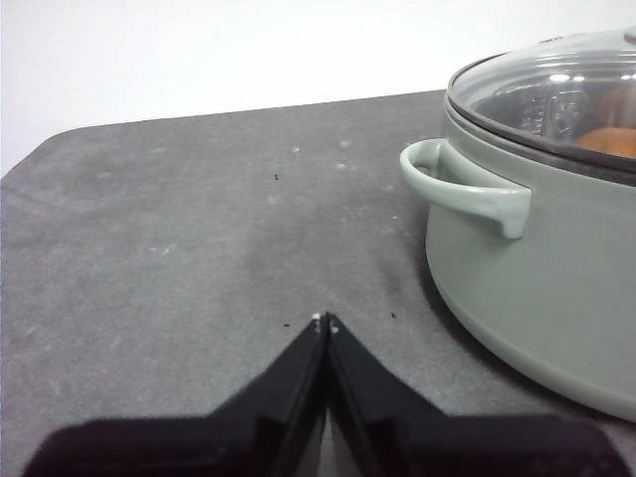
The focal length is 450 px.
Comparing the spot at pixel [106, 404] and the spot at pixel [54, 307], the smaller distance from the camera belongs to the spot at pixel [106, 404].
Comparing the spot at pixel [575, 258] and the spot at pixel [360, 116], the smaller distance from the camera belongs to the spot at pixel [575, 258].
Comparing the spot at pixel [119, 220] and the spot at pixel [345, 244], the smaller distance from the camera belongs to the spot at pixel [345, 244].
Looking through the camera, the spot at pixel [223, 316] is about 12.6 inches away.
